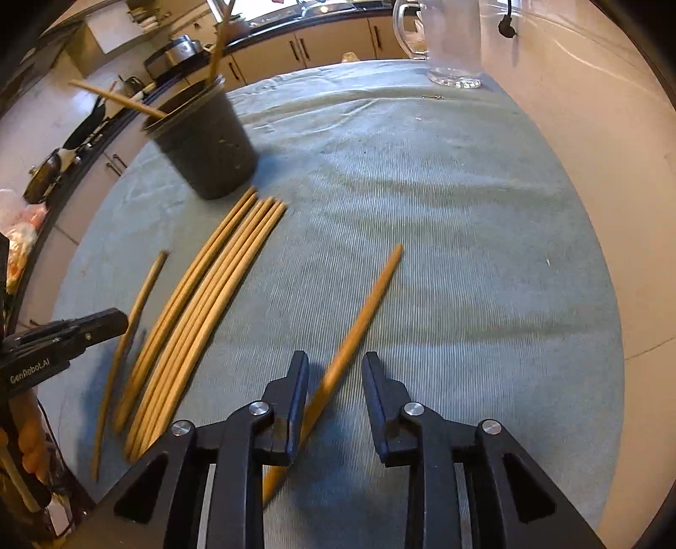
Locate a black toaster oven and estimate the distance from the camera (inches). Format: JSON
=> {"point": null, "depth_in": null}
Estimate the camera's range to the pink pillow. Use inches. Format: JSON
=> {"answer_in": null}
